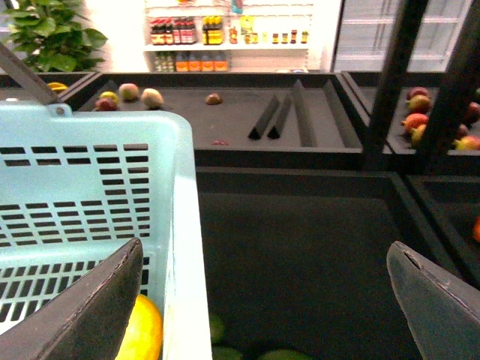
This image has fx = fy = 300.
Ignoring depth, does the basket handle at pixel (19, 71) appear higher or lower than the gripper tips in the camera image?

higher

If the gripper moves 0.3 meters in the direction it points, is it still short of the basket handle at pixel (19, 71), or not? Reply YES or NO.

NO

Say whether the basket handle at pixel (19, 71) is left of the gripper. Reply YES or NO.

YES

